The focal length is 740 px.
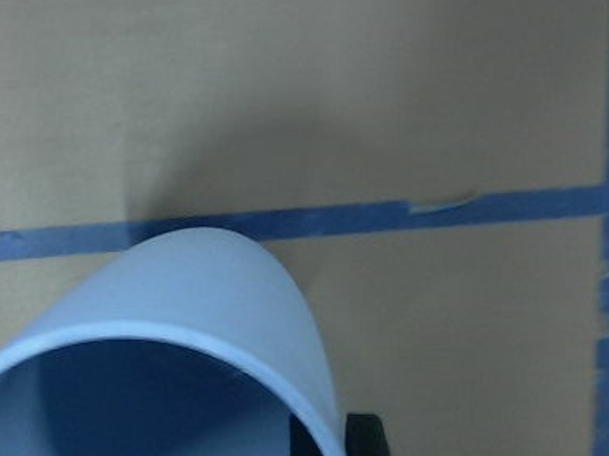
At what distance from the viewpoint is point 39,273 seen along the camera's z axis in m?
0.238

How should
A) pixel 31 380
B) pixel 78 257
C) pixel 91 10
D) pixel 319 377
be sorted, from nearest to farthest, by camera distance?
pixel 319 377, pixel 31 380, pixel 91 10, pixel 78 257

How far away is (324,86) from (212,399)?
4.02 inches

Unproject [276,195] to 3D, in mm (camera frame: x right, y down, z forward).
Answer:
(-9, -10, 230)

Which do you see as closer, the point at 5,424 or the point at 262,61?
the point at 5,424

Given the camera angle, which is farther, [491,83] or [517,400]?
[517,400]

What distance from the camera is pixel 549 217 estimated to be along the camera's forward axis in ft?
0.762

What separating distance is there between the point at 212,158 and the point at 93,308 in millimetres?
93

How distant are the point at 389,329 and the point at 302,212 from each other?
49 mm

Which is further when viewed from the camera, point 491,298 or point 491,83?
point 491,298

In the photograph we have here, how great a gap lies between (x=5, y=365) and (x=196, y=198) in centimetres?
10.6

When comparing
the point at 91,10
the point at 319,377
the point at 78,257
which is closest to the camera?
the point at 319,377

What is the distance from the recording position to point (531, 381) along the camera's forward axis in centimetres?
25.0

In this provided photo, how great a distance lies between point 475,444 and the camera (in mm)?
257

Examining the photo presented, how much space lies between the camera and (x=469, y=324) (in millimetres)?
243

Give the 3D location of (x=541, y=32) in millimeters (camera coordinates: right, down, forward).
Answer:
(69, -57, 215)

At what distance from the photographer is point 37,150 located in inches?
8.88

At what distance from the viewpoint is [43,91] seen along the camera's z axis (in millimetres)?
220

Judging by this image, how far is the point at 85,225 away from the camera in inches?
9.17

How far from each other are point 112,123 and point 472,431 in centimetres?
15.6

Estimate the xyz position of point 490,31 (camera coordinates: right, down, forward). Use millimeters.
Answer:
(54, -57, 215)

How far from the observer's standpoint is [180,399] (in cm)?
23.0
